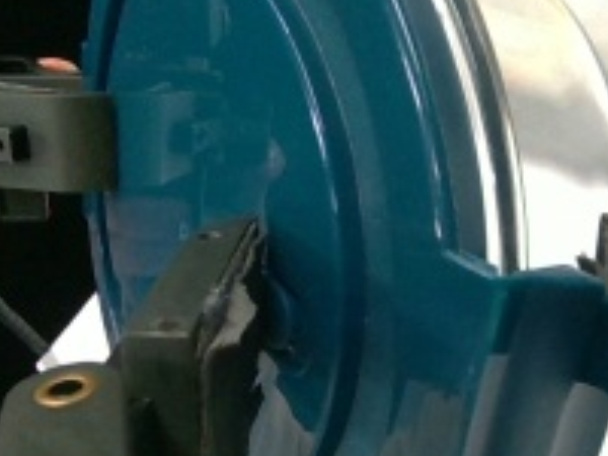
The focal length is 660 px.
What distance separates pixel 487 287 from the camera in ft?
0.211

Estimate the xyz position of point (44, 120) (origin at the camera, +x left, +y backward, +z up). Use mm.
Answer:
(60, -162, 25)

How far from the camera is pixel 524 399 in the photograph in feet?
0.223

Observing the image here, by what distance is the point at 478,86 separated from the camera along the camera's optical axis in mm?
74

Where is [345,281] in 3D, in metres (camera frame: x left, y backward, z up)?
(-0.005, -0.084, -0.007)

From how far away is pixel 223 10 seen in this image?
114 millimetres

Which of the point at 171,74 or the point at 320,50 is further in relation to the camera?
the point at 171,74

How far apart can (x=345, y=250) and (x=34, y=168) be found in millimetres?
110

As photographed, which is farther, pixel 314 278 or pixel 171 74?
pixel 171 74

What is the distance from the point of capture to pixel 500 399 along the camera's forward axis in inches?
2.64

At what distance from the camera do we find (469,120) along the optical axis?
73 mm

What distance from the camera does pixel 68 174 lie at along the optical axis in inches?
6.74

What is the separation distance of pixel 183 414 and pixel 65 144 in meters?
0.117

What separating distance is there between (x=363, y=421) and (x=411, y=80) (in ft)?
0.148

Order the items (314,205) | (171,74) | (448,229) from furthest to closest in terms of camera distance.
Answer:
1. (171,74)
2. (314,205)
3. (448,229)

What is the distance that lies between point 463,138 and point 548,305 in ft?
0.067

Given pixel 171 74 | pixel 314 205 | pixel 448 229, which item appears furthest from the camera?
pixel 171 74

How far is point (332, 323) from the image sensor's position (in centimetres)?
8.8

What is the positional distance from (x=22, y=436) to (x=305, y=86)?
0.055 meters

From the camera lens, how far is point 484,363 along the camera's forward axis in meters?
0.065

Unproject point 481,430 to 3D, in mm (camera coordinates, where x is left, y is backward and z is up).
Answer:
(-19, -69, -21)

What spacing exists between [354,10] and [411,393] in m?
0.047

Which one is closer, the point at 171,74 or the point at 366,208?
the point at 366,208
